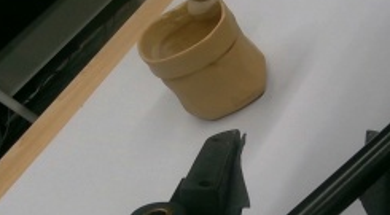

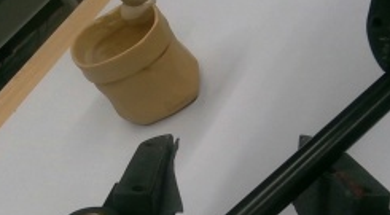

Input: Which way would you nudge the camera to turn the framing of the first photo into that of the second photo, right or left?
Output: right
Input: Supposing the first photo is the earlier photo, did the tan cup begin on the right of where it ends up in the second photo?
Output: yes
